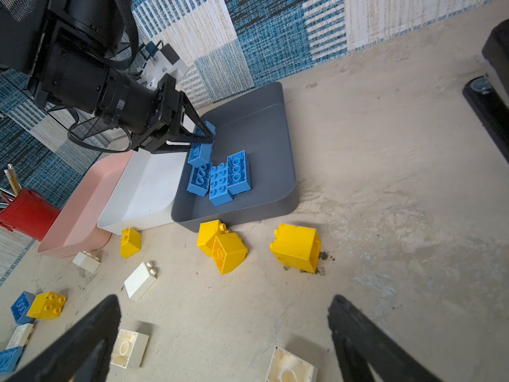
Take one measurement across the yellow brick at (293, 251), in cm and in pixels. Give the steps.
Physical size ≈ 3.9 cm
Opposite edges: (291, 266), (299, 226)
Apparent size = √((299 − 291)² + (266 − 226)²) = 41 px
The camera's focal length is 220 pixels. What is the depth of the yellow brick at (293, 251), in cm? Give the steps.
Depth = focal length × physical size / apparent size = 220 × 3.9 / 41 = 20.9 cm
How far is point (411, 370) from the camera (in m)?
0.059
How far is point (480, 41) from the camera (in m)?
0.296
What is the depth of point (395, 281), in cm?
18.6
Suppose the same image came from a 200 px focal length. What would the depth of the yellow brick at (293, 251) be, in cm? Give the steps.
Depth = focal length × physical size / apparent size = 200 × 3.9 / 41 = 19.0 cm
